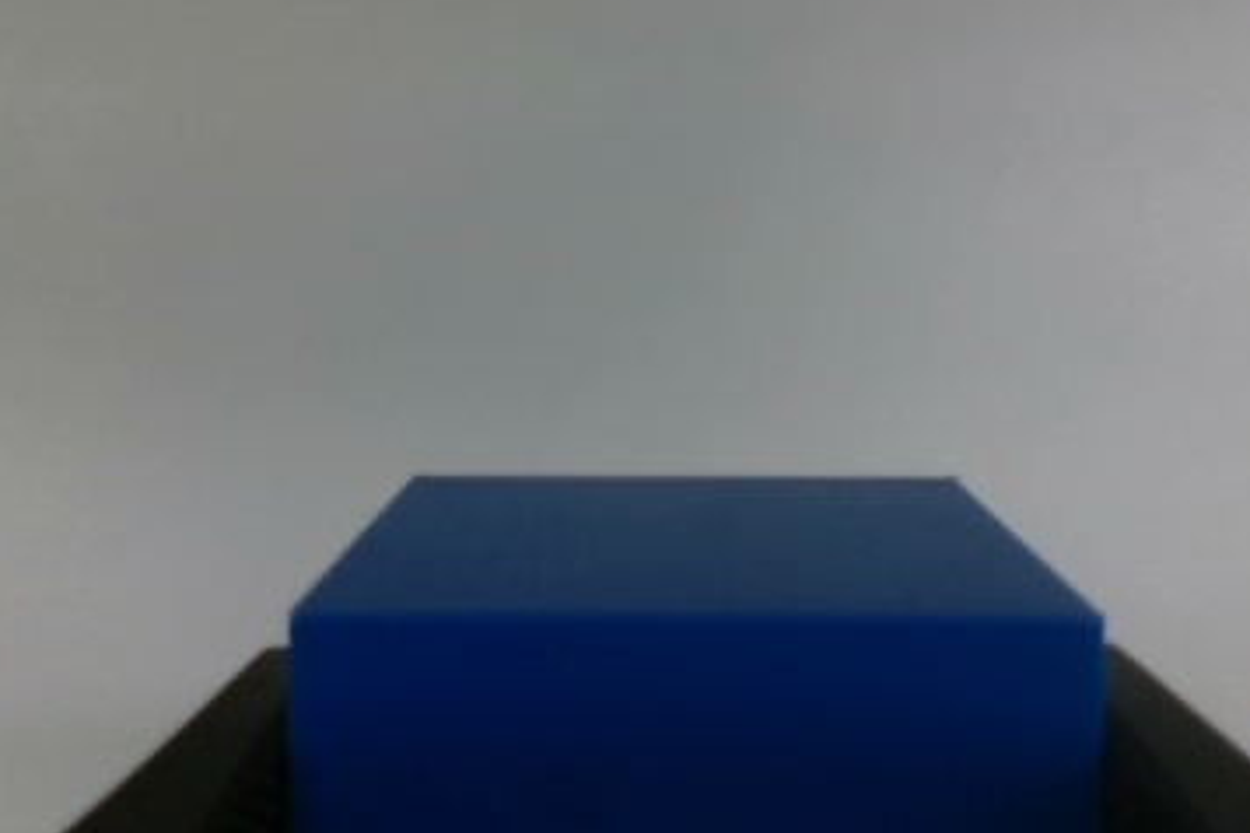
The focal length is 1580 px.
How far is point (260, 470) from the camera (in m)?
0.345
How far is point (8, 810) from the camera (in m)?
0.341
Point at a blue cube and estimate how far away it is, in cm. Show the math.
Position in the image: (695, 705)
Endpoints: (292, 729), (1101, 729)
Apparent size = 1101 - 292 = 809 px
Real size ~ 5.5 cm
Distance = focal length * real size / apparent size = 1580 * 5.5 / 809 = 10.7 cm
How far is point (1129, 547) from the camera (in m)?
0.328
